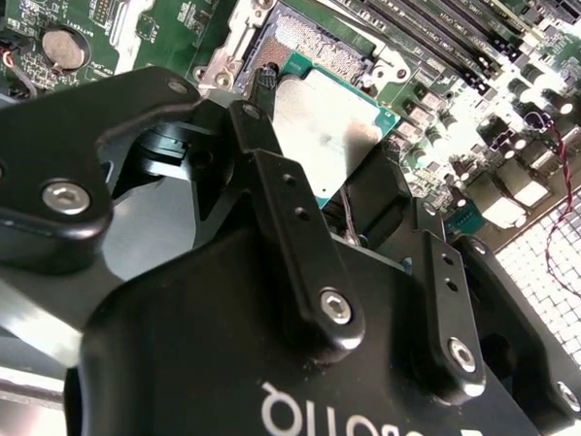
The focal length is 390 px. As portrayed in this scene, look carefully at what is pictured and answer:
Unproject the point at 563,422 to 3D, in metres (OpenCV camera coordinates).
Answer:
(0.061, 0.046, 0.085)

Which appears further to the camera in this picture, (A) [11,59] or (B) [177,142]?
(A) [11,59]

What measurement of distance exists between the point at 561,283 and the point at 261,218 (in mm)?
195

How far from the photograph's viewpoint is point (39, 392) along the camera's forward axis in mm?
128

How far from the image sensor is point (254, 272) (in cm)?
7.7

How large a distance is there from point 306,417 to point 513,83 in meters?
0.222

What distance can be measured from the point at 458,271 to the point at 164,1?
18.0 cm

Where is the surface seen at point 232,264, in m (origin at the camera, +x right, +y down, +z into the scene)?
(-0.011, 0.009, 0.076)

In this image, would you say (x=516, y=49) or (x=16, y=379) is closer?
(x=16, y=379)

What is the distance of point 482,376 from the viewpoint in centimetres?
7.5

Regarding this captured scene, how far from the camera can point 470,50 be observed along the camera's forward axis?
19.6 cm

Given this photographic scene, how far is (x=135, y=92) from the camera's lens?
3.72 inches

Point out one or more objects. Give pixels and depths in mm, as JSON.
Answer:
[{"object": "cpu", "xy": [325, 125], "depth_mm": 152}]

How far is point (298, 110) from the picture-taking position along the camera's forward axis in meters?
0.149

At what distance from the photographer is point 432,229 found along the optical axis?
122 mm

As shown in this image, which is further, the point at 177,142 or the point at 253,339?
the point at 177,142

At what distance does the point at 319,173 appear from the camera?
16.2cm

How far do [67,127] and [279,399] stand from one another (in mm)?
64
